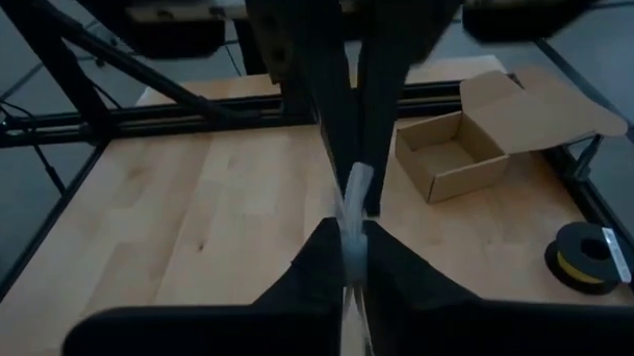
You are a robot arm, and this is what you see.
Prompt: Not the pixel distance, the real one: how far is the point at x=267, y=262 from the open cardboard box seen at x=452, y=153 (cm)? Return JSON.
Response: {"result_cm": 30.7}

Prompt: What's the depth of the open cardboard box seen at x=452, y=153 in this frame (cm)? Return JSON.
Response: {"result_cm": 49.8}

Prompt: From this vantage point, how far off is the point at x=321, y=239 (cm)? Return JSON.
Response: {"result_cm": 8.5}

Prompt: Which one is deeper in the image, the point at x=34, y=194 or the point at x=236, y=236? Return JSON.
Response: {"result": "point at x=34, y=194"}

